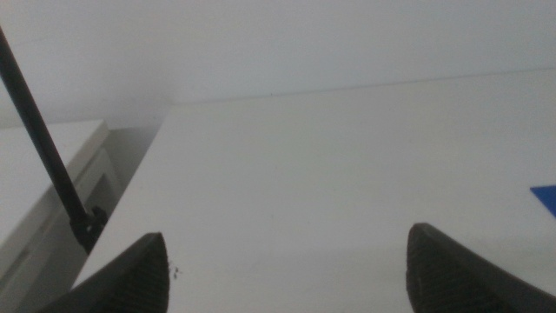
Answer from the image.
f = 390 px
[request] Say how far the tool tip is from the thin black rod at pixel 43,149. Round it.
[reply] 43 cm
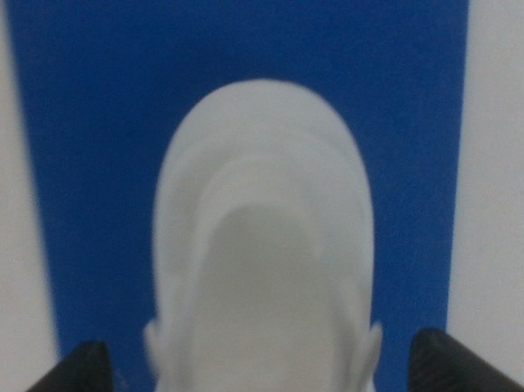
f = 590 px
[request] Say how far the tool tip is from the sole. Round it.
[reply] 5 cm
